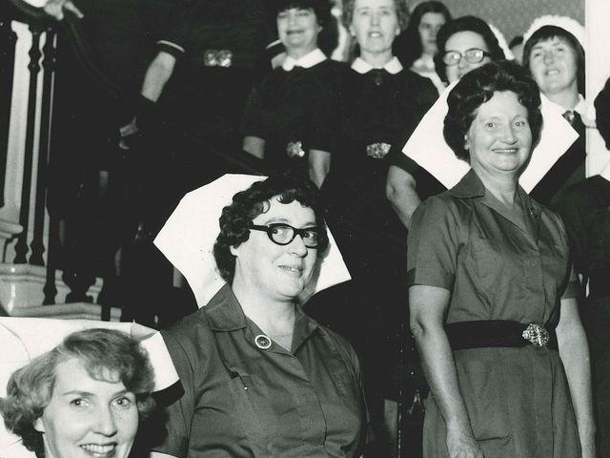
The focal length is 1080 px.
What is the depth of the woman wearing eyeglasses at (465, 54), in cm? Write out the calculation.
Opposite edges: (435, 69), (498, 40)
Physical span ≈ 29.7 cm
Span in the image = √((498 - 435)² + (69 - 40)²) = 69 px
Distance from the camera = focal length × physical span / span in the image = 1080 × 29.7 / 69 = 464.9 cm
